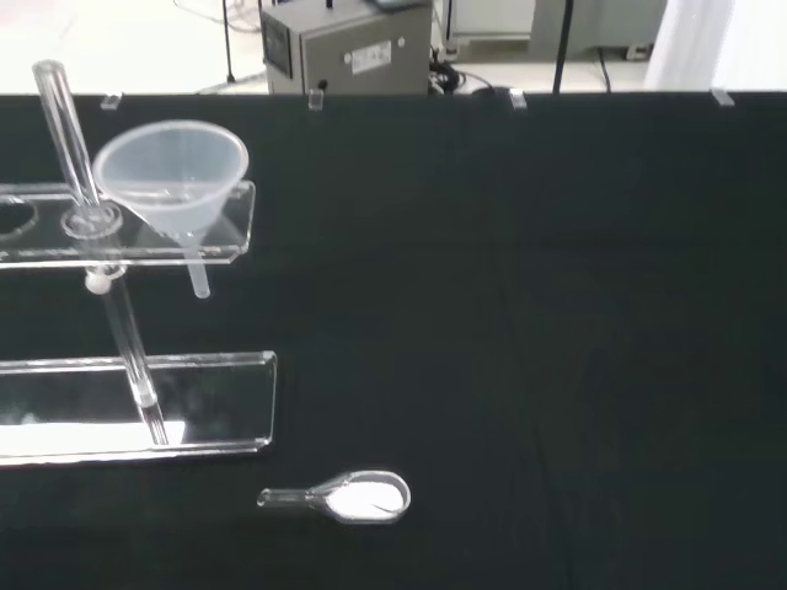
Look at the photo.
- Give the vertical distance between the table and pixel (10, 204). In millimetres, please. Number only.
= 179
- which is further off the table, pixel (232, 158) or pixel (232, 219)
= pixel (232, 158)
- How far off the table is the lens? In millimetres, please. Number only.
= 472
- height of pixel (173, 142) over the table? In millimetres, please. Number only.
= 214
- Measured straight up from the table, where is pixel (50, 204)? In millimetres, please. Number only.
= 184
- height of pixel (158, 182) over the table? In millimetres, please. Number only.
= 194
